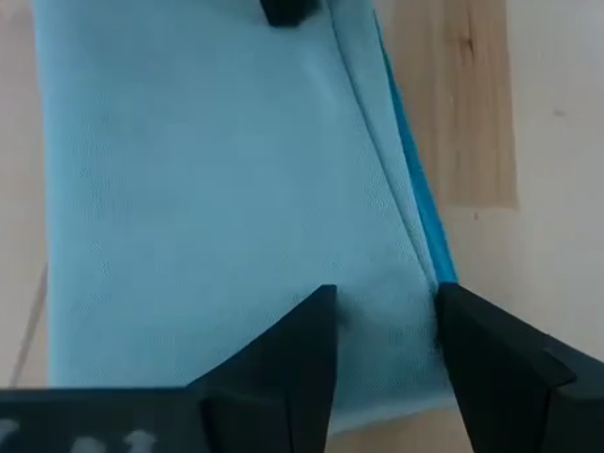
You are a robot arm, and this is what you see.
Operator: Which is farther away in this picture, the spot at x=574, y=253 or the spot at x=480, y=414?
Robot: the spot at x=574, y=253
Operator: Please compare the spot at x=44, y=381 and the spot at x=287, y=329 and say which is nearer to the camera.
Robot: the spot at x=287, y=329
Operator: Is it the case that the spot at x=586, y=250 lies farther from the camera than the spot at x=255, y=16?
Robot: nope
